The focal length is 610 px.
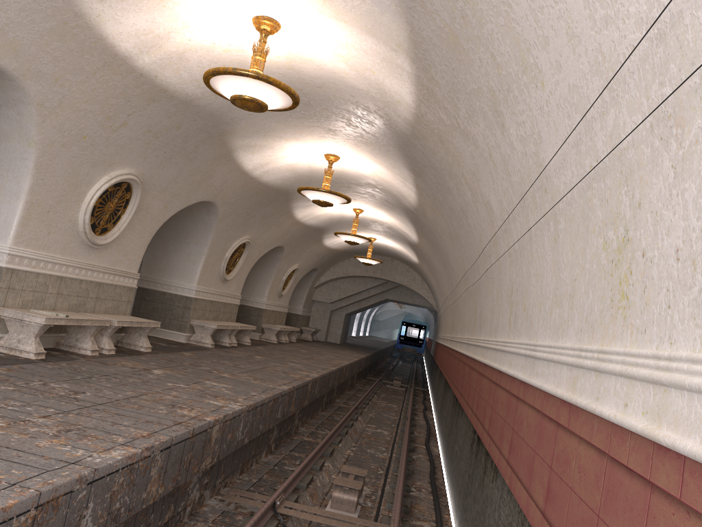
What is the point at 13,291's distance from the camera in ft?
24.0

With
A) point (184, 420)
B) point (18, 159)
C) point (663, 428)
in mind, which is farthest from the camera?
point (18, 159)

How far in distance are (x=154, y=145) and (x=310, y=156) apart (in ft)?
10.8

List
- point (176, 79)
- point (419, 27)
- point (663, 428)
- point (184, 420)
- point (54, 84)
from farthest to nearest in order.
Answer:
1. point (176, 79)
2. point (54, 84)
3. point (184, 420)
4. point (419, 27)
5. point (663, 428)

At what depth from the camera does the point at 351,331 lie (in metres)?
44.3

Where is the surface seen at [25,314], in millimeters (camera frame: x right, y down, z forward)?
(-3781, 592, 7051)

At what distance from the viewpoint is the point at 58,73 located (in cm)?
633

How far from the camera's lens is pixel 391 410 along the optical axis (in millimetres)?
17433

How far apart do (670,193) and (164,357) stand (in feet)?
29.0

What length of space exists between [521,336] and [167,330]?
33.0 ft

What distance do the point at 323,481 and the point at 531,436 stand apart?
548 cm

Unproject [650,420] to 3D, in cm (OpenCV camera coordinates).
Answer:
(89, 47, 180)

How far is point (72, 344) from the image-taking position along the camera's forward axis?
826 centimetres

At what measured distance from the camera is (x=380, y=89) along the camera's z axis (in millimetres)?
6900

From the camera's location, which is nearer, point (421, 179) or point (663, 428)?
point (663, 428)

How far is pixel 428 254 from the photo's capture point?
1610cm

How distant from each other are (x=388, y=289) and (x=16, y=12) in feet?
72.6

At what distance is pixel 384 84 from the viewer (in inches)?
262

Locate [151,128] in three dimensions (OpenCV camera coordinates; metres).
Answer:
(-2.72, -1.83, 8.27)

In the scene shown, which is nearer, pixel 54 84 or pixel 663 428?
pixel 663 428

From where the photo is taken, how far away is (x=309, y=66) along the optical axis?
7.25 metres

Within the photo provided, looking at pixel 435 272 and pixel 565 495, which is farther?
pixel 435 272

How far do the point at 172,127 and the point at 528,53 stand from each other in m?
6.41
